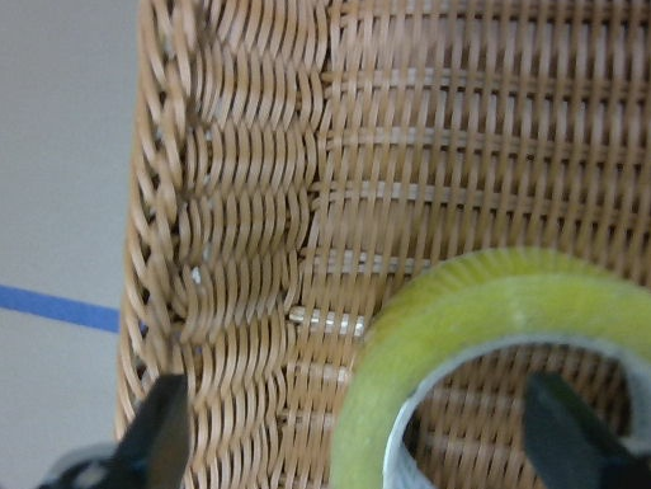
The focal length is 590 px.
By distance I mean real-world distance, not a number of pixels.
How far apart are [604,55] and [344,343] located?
12.3cm

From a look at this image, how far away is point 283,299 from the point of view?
20.5cm

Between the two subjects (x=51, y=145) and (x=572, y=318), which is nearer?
(x=572, y=318)

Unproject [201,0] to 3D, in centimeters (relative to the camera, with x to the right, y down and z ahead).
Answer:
(-3.1, -6.1, 14.8)

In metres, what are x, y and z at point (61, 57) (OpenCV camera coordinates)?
(-0.102, -0.072, 0.229)

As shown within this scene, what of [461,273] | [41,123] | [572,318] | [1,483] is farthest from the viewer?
[1,483]

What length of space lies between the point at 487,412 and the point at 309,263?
0.260 feet

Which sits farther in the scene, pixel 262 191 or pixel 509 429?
pixel 509 429

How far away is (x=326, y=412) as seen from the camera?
213 millimetres

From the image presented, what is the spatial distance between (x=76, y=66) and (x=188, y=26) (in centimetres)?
10.4

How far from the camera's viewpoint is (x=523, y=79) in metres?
0.19

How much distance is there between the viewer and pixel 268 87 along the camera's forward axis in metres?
0.18

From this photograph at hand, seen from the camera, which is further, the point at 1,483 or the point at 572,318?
the point at 1,483

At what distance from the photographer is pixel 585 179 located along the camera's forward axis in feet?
0.62

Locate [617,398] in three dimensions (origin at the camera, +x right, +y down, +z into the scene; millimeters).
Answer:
(96, 50, 196)

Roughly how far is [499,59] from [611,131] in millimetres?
41

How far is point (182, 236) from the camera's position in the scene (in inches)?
6.13

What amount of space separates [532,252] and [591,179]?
3.1 centimetres

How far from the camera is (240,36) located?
0.17 m

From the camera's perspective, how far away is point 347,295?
0.668ft

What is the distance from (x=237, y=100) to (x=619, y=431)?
0.16 metres

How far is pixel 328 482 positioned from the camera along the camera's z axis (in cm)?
21.3

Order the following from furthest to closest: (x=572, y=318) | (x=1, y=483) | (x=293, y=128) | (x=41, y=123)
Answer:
(x=1, y=483)
(x=41, y=123)
(x=293, y=128)
(x=572, y=318)
